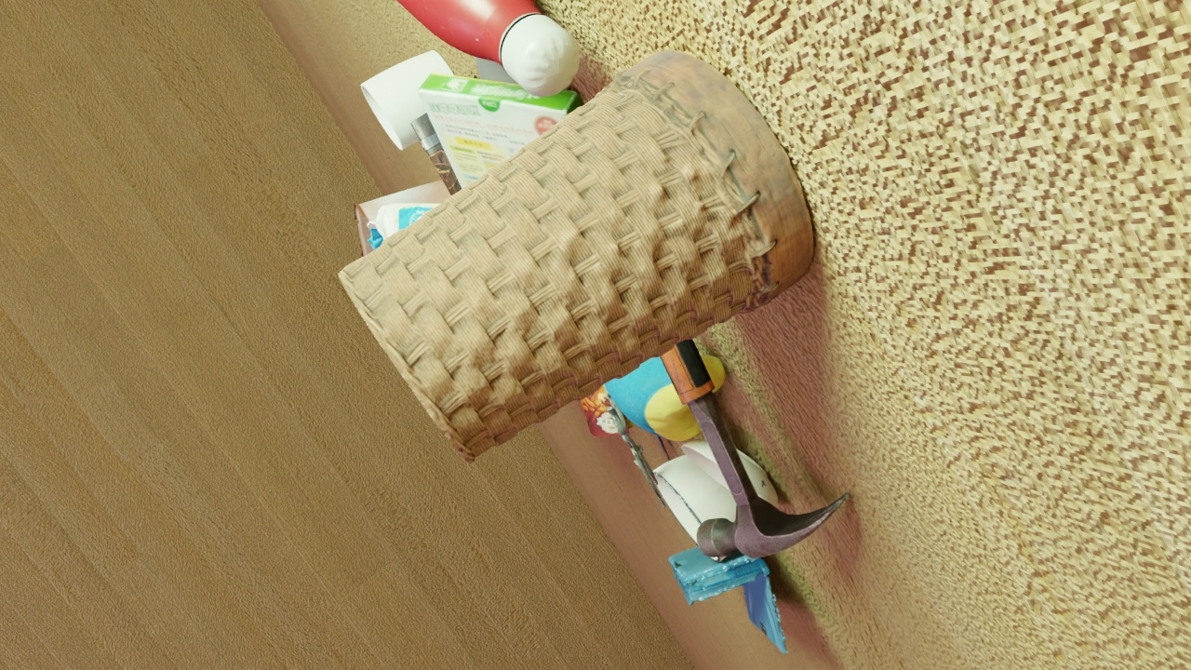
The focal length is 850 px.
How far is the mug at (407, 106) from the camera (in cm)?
95.9
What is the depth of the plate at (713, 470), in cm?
78.3
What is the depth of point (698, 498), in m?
0.876
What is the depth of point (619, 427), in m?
0.821
